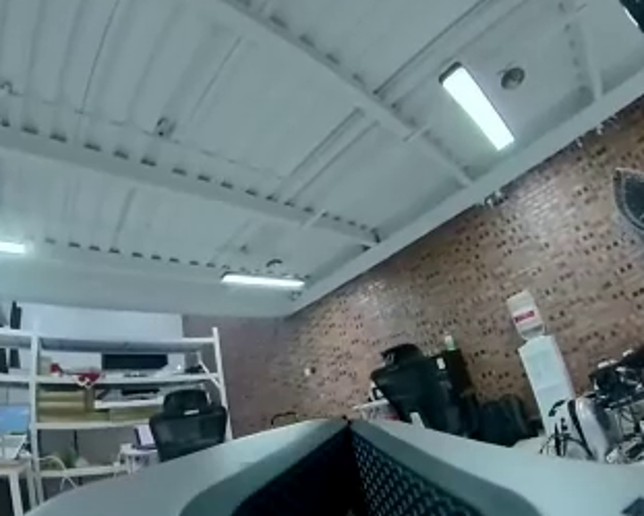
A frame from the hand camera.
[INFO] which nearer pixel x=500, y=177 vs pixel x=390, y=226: Pixel x=500, y=177
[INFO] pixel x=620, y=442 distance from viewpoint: 157 cm
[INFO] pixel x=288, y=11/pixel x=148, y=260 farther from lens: Pixel x=148, y=260
